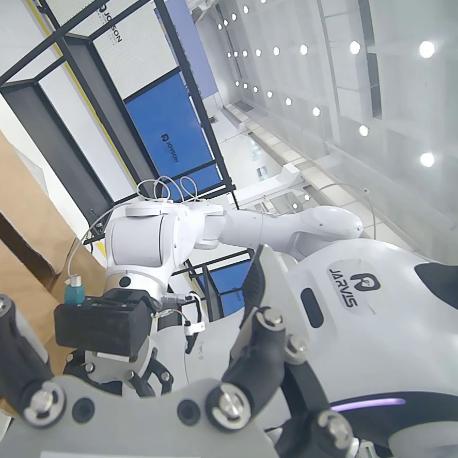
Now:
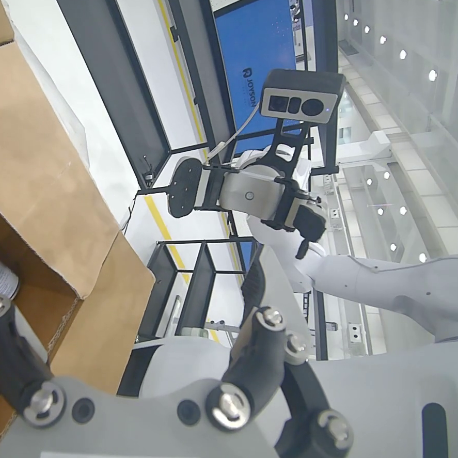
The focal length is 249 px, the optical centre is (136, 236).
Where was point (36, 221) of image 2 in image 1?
[18, 221]
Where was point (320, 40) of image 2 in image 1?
[195, 105]
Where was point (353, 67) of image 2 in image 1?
[253, 120]
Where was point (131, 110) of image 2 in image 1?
[75, 176]
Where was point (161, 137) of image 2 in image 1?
[104, 194]
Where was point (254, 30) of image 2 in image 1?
[164, 106]
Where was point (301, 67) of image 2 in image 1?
[206, 127]
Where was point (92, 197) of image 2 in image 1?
[51, 213]
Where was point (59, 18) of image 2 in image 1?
[10, 115]
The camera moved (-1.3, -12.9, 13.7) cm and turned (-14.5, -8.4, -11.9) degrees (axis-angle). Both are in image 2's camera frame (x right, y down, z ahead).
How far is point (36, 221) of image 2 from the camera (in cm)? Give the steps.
Match in image 1: (18, 221)
Lens distortion: small
Corrected for the turn = (18, 221) rotated by (14.5, 8.4, 11.9) degrees = (67, 137)
Shift in y = 137 − 221 = -84 px
Pixels from centre = 137 − 236 = -99 px
Depth = (focal length × move down − pixels from centre × move ahead) ÷ shift = (249 × (-12.9) − (-99) × 13.7) ÷ (-84) = (-3212.1 − (-1356.3)) ÷ (-84) = -1855.8 ÷ (-84) = 22.1 cm
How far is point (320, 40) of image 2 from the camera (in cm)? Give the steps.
Match in image 1: (195, 105)
Lens distortion: too large to triangulate
Depth by eye ≈ 59.8 cm
